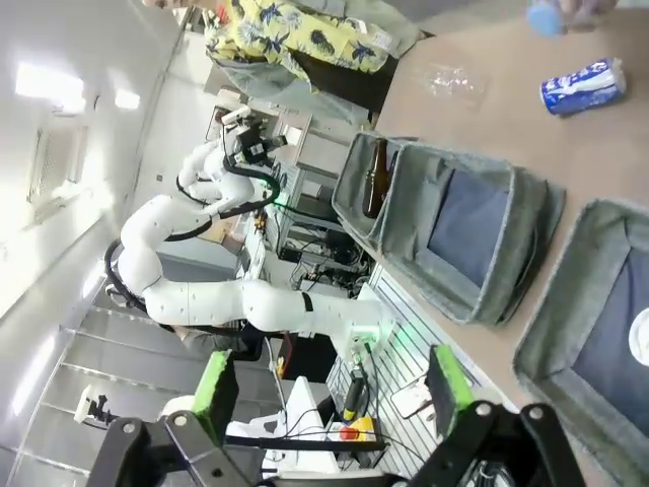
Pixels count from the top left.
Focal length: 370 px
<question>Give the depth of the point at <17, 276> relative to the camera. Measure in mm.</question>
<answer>It's 2218 millimetres away.</answer>
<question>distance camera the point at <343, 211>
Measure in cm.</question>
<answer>It's roughly 94.7 centimetres from the lens.</answer>
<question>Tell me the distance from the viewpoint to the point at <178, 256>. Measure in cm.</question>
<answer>617.5 centimetres.</answer>
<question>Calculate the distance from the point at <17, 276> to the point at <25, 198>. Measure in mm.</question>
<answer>The distance is about 662 millimetres.</answer>
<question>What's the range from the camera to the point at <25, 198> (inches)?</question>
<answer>Its depth is about 82.4 inches.</answer>
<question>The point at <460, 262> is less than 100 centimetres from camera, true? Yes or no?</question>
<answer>yes</answer>
